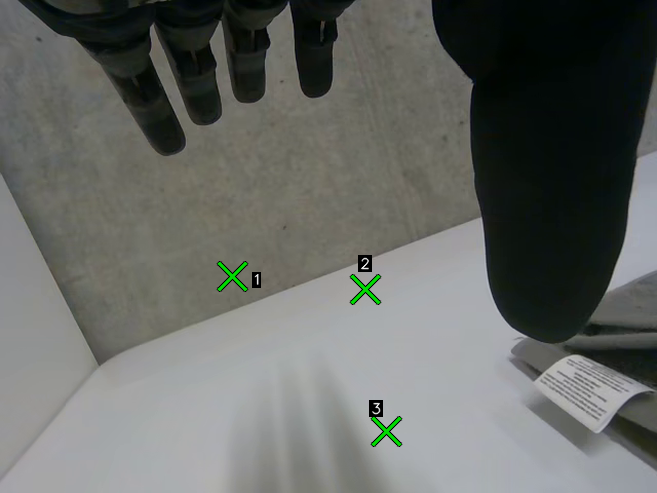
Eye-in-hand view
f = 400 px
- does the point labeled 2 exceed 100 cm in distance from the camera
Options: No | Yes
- No
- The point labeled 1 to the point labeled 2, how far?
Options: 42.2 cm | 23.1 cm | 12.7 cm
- 23.1 cm
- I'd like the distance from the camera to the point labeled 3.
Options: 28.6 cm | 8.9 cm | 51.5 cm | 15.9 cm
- 28.6 cm
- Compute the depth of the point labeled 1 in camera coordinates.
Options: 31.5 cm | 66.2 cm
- 66.2 cm
